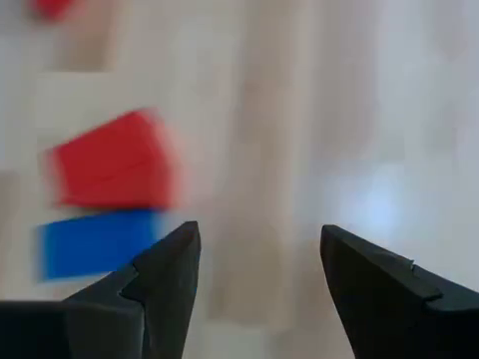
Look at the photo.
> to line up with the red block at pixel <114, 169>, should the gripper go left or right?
left
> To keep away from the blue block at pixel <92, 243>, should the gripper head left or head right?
right
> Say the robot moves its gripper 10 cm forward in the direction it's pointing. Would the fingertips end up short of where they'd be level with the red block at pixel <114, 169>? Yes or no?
no
